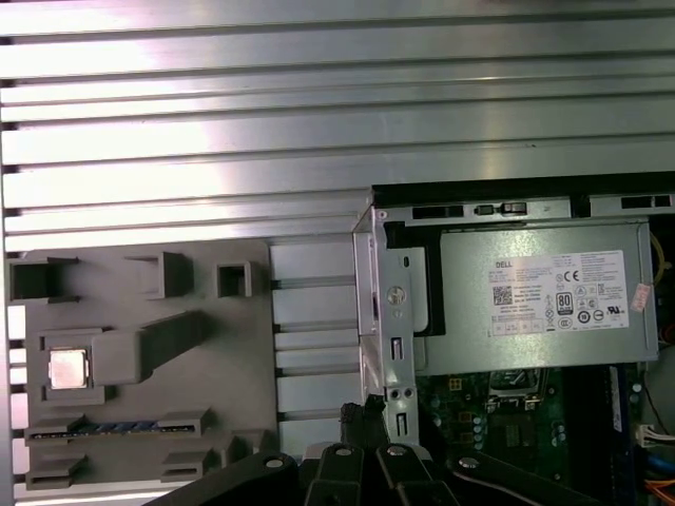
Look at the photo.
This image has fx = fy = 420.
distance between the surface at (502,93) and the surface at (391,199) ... 0.256 m
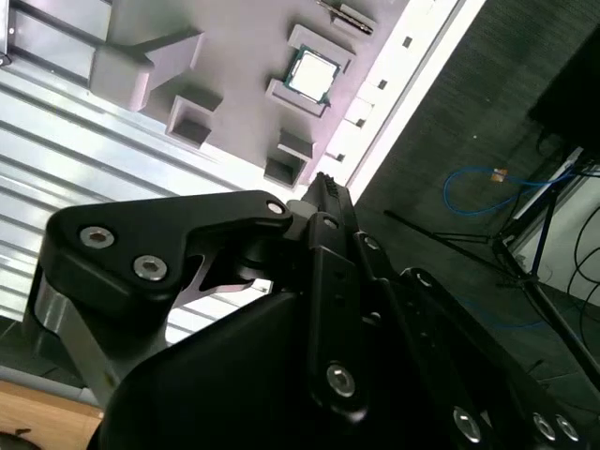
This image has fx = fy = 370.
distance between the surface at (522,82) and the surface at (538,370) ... 1.458 m
